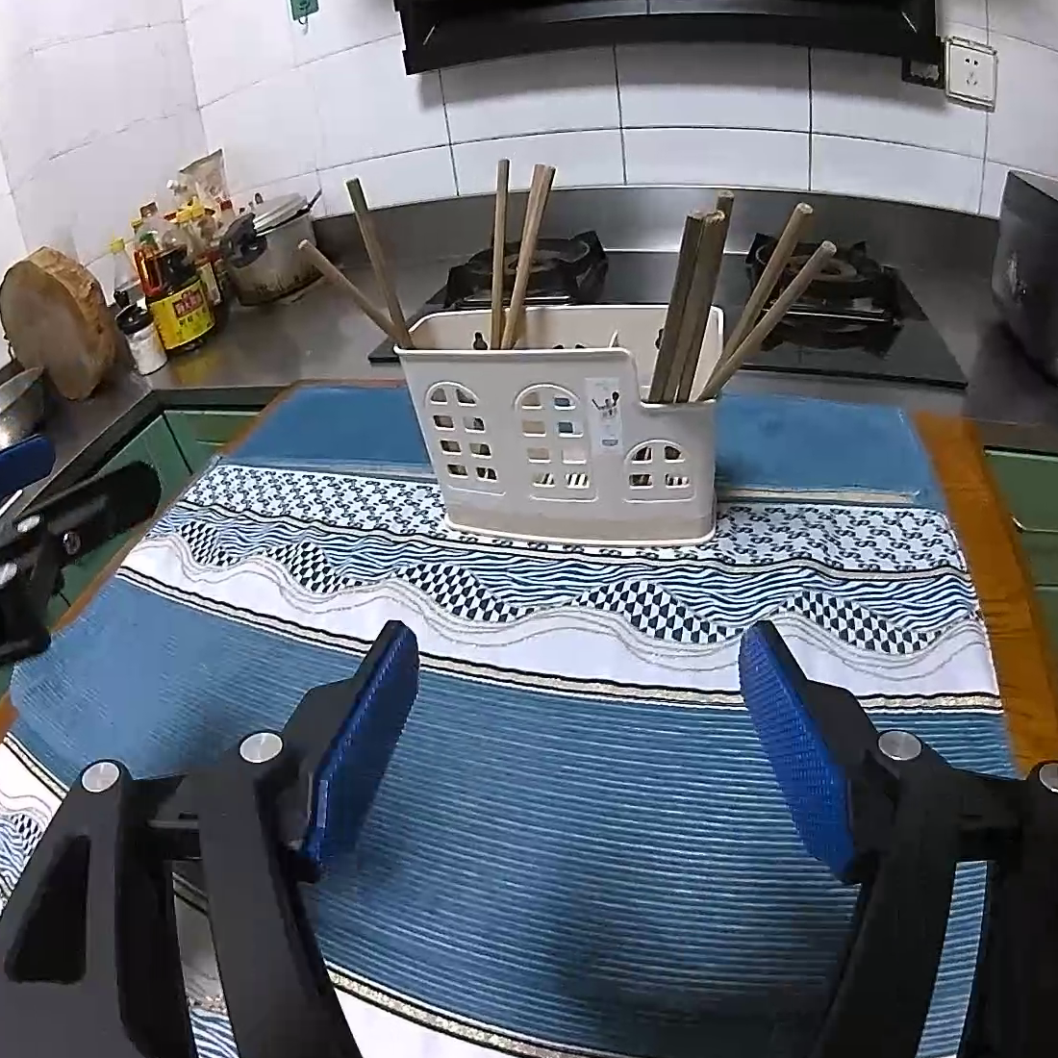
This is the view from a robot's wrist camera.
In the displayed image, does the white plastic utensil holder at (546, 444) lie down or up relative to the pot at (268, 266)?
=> down
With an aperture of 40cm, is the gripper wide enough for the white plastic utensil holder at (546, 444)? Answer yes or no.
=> yes
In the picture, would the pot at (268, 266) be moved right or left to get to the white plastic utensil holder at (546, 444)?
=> right
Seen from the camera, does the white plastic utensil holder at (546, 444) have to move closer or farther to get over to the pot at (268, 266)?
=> farther
